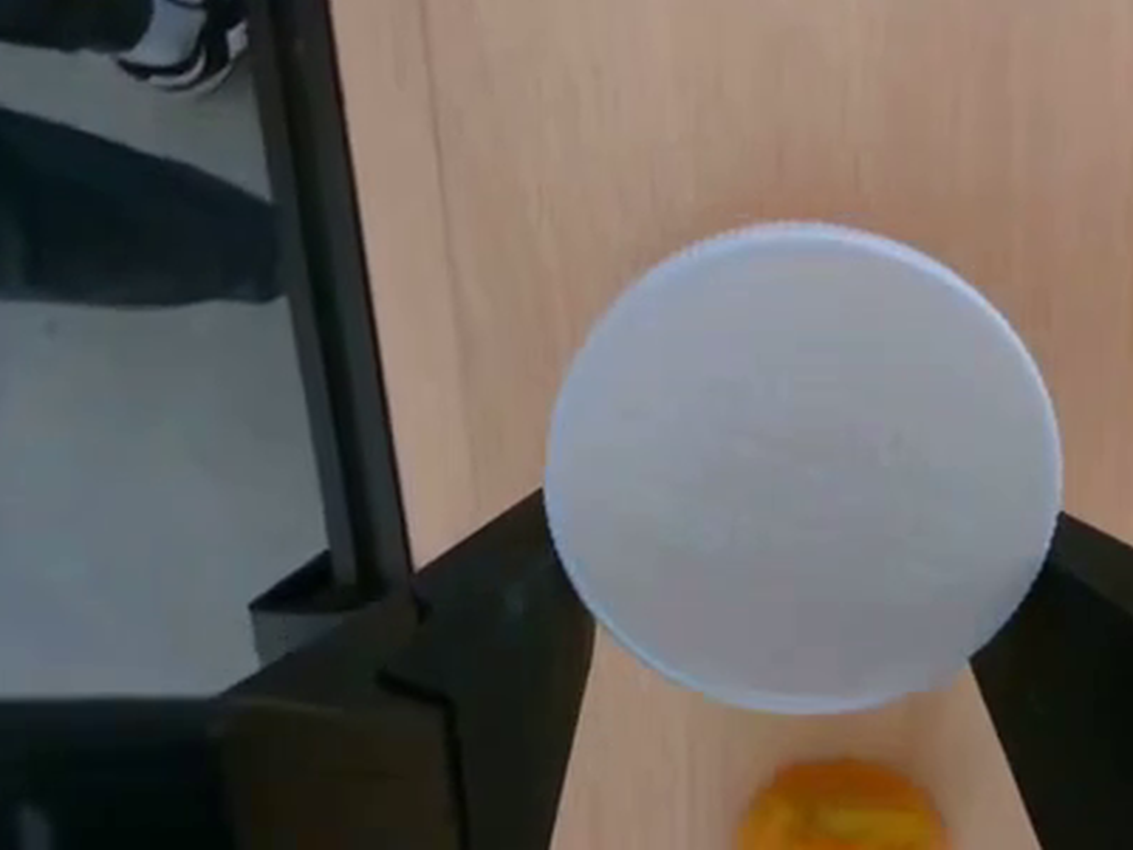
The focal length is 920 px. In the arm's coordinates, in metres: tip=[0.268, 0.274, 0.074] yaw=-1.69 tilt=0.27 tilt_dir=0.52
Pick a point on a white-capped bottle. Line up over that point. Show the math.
White-capped bottle: pixel (806, 461)
Going straight down, the gripper lands at: (784, 504)
Offset right in the image ≈ 0.004 m
Offset up in the image ≈ 0.014 m
Image right, in the arm's axes = (cos(yaw), sin(yaw)) = (cos(-1.69), sin(-1.69)) = (-0.119, -0.993)
Image up, in the arm's axes = (-sin(yaw), cos(yaw)) = (0.993, -0.119)
Move = offset right × image right + offset up × image up = 0.004 × (-0.119, -0.993) + 0.014 × (0.993, -0.119) = (0.013, -0.006) m
New position = tip + move = (0.268, 0.274) + (0.013, -0.006) = (0.281, 0.268) m
Length of the move = √(0.013² + (-0.006)²) = 0.014 m
Lined up before the move (within 0.02 m)? 0.014 < 0.02, so yes
